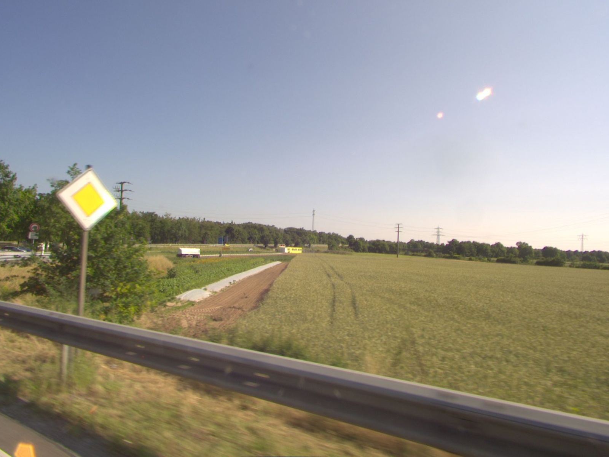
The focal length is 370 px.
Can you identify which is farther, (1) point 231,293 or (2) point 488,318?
(1) point 231,293

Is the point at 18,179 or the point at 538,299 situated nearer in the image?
the point at 538,299

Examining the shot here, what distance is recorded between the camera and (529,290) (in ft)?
124

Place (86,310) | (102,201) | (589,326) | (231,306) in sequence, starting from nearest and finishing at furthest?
1. (102,201)
2. (86,310)
3. (589,326)
4. (231,306)

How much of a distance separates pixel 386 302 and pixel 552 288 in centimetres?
2639

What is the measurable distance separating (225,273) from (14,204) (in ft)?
79.0

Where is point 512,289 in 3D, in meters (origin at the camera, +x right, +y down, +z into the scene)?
(21.27, 5.99, 39.44)

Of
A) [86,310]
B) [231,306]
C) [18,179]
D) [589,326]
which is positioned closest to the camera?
[86,310]

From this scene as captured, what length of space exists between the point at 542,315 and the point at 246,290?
2425cm

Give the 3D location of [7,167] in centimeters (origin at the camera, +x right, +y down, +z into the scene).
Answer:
(-2882, -571, 3478)

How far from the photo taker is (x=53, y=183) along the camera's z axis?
11.8 m

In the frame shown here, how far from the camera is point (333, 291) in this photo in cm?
3040

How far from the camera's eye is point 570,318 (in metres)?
22.2

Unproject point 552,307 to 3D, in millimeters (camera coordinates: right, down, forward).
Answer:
(16946, 5183, 26520)

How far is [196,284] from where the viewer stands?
121 ft

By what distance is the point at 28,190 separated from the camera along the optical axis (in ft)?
121

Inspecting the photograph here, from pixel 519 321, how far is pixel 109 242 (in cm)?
1976

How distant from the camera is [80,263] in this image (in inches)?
488

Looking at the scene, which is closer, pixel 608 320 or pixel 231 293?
pixel 608 320

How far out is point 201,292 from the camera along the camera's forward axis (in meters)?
31.5

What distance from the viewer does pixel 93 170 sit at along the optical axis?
16.2ft

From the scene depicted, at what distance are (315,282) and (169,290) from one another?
13.4m

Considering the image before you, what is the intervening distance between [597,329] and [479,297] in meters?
11.3
